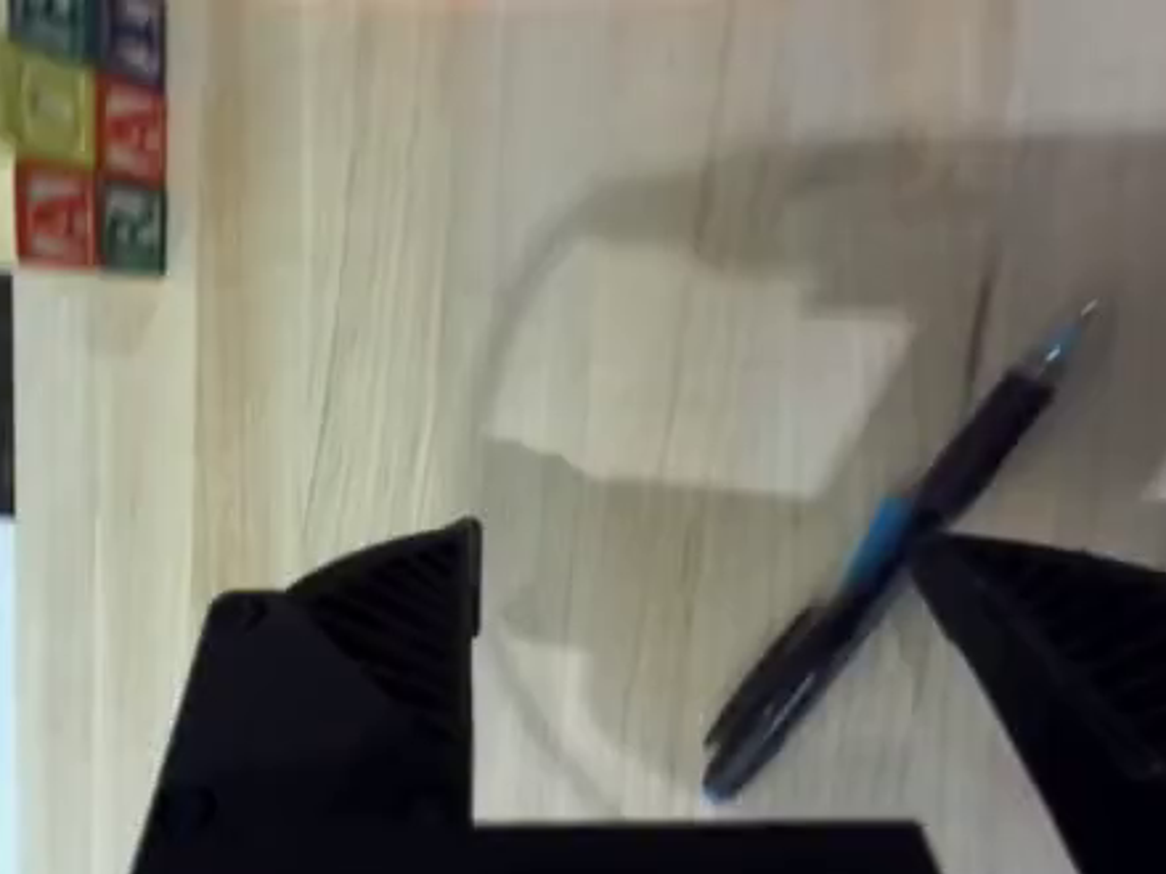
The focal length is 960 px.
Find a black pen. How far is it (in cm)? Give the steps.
Pixel: (791, 676)
Opposite edges: (705, 785), (1085, 305)
Size in pixels = sqrt((1085 - 705)^2 + (785 - 305)^2) = 612 px
Physical size ≈ 14.3 cm
Depth = focal length * physical size / size in pixels = 960 * 14.3 / 612 = 22.4 cm
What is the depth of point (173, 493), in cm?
32.9
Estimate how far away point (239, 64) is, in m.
0.298
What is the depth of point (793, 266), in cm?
23.5
